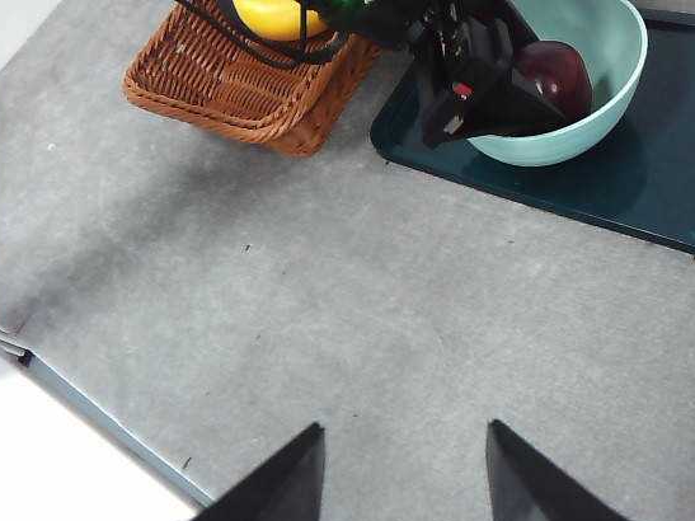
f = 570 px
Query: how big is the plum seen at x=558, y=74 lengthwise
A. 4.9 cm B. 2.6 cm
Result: A
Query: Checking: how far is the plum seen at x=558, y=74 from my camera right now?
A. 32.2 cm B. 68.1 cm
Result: A
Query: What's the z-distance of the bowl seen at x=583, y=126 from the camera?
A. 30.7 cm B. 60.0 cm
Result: A
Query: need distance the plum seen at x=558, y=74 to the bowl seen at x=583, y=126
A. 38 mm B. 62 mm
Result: A
